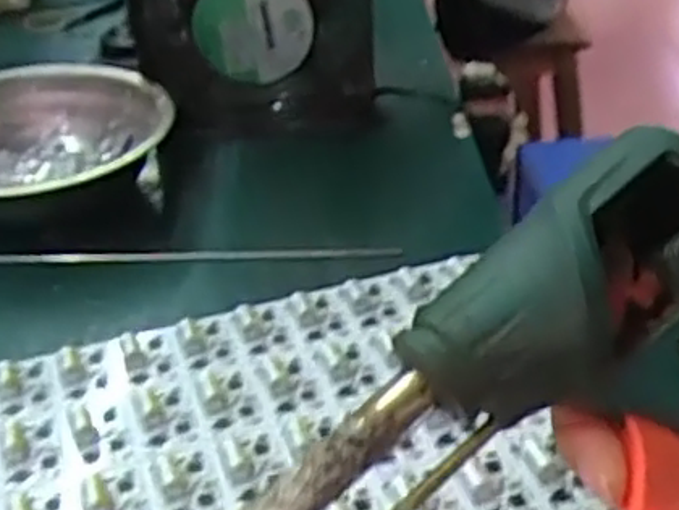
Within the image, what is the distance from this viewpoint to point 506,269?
0.23 metres

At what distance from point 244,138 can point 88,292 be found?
0.15m

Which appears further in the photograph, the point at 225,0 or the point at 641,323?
the point at 225,0

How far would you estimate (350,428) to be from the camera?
0.22 m

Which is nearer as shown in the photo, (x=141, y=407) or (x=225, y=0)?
(x=141, y=407)

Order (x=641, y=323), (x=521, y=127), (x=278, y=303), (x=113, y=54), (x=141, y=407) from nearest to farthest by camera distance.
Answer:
(x=641, y=323) → (x=141, y=407) → (x=278, y=303) → (x=113, y=54) → (x=521, y=127)

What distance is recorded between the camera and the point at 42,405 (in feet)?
1.14

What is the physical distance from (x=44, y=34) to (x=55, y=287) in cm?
34.1

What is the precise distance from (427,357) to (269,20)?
0.32m

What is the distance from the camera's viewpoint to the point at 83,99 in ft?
1.70

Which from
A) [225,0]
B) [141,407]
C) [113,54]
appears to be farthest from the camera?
[113,54]

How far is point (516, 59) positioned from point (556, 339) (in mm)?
1573

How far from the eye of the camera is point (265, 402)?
0.34 metres

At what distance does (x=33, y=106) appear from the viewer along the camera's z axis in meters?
0.51

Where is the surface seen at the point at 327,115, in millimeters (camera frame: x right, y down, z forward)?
(-7, -75, 526)

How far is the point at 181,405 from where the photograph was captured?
0.34m

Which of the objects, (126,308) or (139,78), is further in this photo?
(139,78)

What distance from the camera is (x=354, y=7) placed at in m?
0.57

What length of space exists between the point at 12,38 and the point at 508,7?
1.02 meters

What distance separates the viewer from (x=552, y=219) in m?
0.23

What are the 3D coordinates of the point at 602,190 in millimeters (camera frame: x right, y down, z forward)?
(62, -15, 230)

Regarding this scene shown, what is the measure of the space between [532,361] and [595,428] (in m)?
0.03

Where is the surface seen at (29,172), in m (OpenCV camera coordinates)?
(-0.153, -0.041, 0.483)
